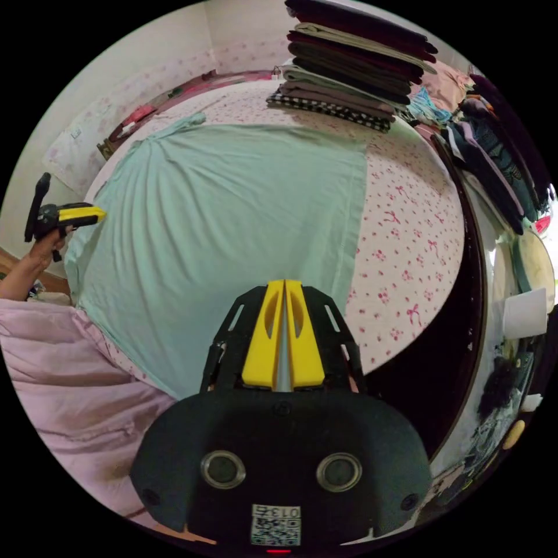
1. does the spot at pixel [377, 333] sit closer to the lens than the spot at pixel [354, 208] does
Yes or no?
yes
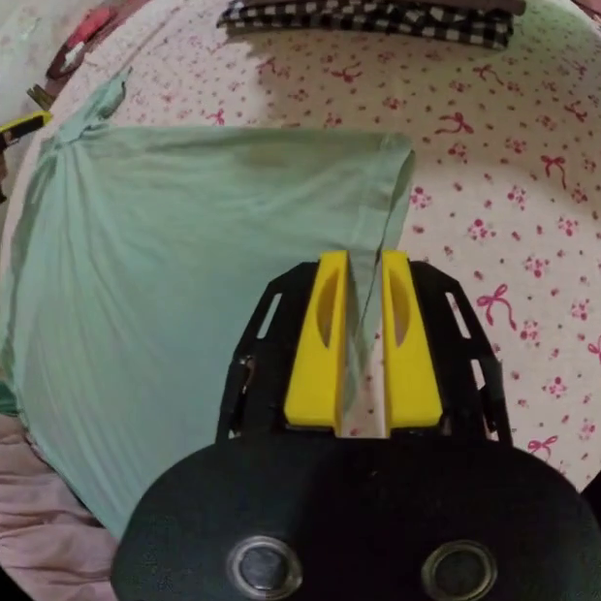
2. does the spot at pixel [155, 79] sit closer to the lens than the spot at pixel [578, 418] does
Yes or no?
no
